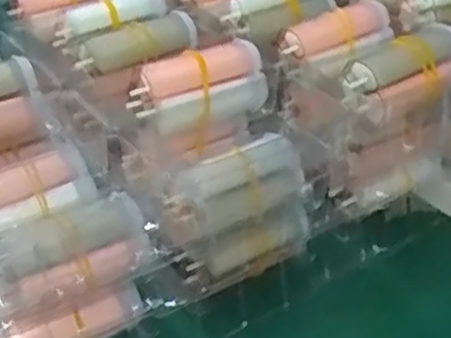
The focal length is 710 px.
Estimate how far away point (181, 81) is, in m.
0.334
